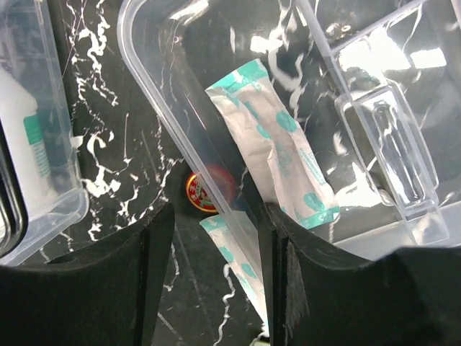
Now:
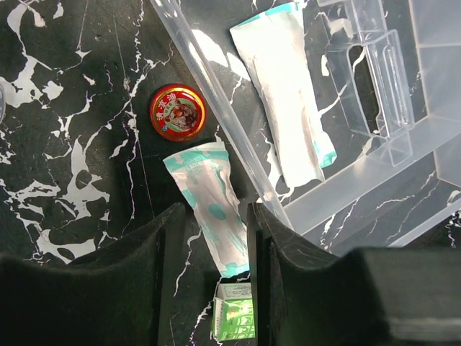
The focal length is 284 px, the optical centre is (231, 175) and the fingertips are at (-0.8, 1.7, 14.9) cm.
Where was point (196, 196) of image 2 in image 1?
[231, 252]
